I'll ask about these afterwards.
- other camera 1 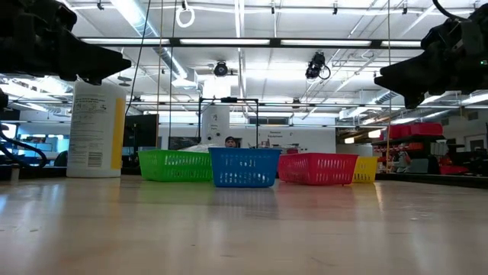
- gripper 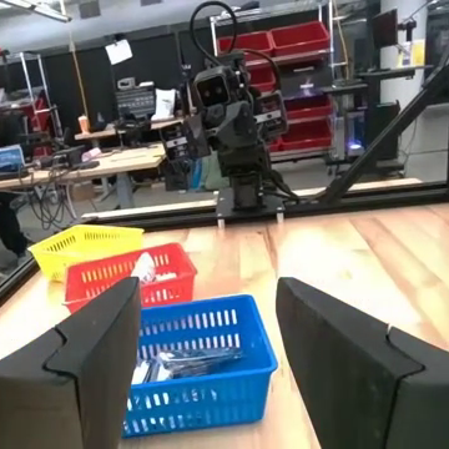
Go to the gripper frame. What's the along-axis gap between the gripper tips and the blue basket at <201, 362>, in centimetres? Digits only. 20.5
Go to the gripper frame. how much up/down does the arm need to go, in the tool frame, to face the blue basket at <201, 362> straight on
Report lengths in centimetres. 18.3 down
